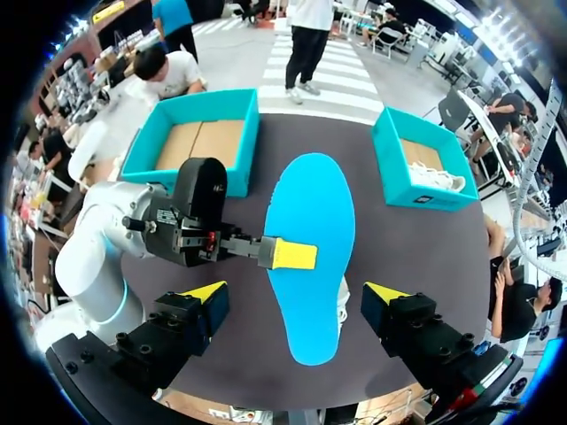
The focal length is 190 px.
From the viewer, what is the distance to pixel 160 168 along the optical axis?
0.496 metres

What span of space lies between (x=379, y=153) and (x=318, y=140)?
0.685ft

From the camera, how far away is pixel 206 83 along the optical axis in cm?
110.7

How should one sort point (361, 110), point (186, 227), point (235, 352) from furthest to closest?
point (361, 110), point (235, 352), point (186, 227)

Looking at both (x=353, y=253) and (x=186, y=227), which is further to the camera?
(x=353, y=253)

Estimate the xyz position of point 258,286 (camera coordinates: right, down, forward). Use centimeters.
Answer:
(-9.4, 17.0, 43.5)

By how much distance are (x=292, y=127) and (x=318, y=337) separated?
23.54 inches

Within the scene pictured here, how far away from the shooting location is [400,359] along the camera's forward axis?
385mm

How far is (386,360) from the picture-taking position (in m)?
0.386

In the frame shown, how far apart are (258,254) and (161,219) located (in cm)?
10.6

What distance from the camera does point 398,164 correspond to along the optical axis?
1.459 ft

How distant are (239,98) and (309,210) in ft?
1.645

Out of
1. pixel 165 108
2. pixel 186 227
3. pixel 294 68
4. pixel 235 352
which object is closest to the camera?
pixel 186 227

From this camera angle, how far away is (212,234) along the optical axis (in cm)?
15.3

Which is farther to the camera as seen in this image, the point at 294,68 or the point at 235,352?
the point at 294,68

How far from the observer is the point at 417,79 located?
233.9 cm

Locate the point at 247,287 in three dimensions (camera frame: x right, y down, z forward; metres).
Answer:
(-0.121, 0.173, 0.431)

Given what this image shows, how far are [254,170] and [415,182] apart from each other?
0.477 m

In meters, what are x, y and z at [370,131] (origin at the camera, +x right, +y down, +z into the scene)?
(0.278, -0.322, 0.604)

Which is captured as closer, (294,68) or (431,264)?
(431,264)

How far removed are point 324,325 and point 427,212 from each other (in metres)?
0.569

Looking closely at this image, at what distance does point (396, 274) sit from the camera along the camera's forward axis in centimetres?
46.6

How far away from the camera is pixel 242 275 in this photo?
0.438m
